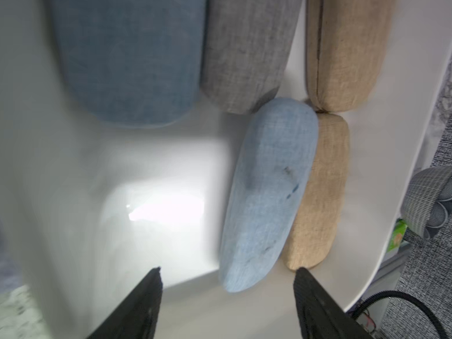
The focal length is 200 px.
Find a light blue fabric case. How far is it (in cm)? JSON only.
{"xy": [277, 153], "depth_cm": 12.3}
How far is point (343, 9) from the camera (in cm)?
11.9
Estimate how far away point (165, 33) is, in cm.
8.0
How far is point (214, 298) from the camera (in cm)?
15.9
